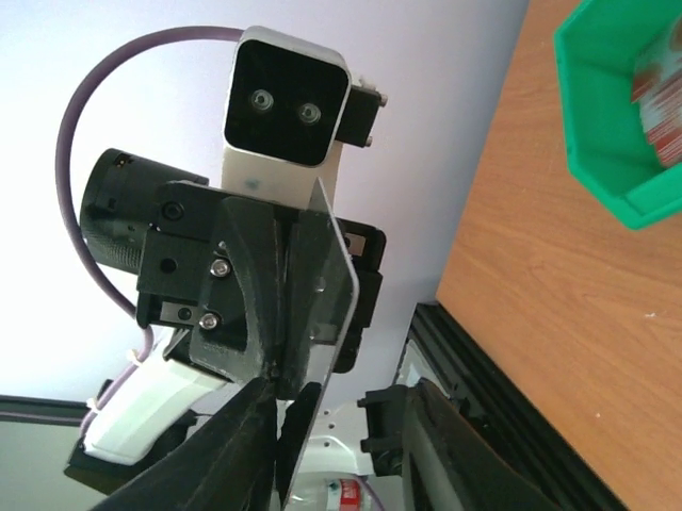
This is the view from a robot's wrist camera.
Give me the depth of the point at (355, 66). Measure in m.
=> 0.622m
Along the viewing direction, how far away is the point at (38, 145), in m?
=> 0.576m
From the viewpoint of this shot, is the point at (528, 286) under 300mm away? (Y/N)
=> N
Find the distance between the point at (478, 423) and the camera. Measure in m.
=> 0.478m
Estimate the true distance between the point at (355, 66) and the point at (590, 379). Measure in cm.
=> 51.0cm
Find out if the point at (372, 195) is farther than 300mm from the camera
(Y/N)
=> Y
